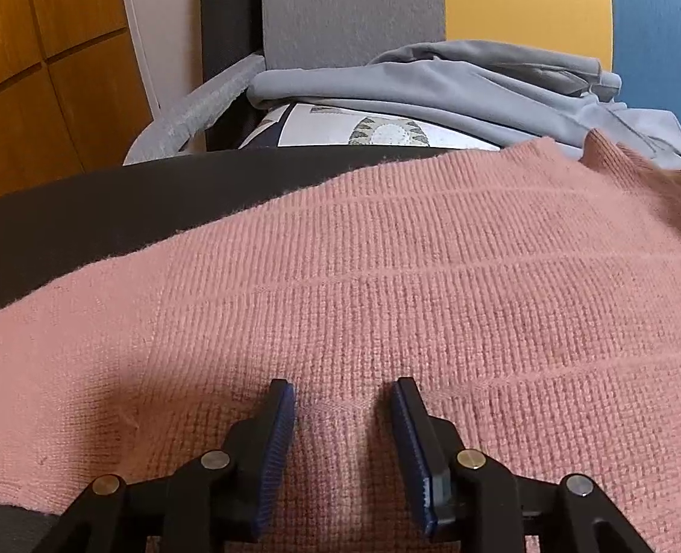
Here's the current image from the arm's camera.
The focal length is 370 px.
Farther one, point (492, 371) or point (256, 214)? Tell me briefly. I'd go with point (256, 214).
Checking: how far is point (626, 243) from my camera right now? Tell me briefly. About 14.7 centimeters.
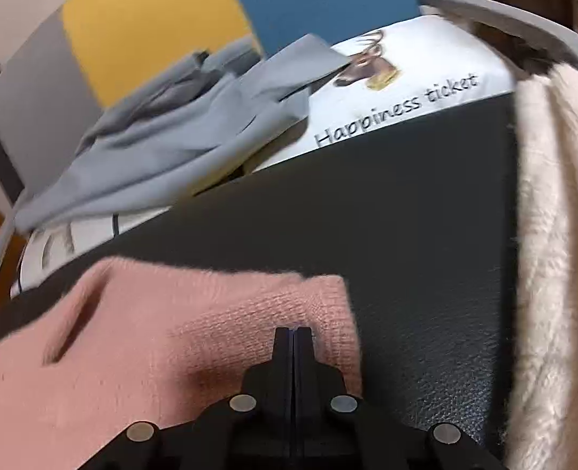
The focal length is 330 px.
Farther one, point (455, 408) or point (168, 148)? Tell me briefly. I'd go with point (168, 148).
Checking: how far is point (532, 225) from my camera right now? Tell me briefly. About 10.6 centimeters.
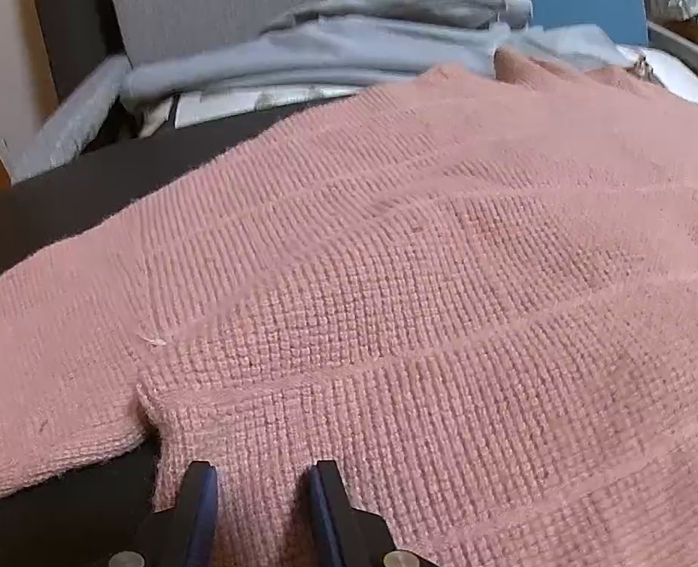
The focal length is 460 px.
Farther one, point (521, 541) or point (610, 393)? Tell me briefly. I'd go with point (610, 393).
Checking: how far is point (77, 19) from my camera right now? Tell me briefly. About 70.4 centimeters.
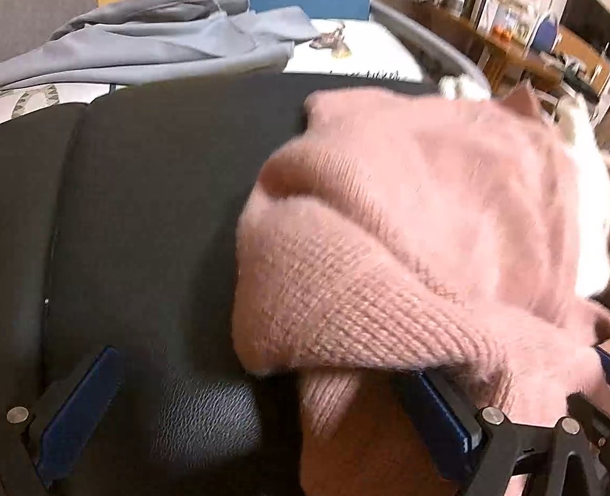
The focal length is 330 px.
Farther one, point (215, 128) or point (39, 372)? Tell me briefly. I'd go with point (215, 128).
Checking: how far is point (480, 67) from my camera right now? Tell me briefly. About 95.9 centimeters.
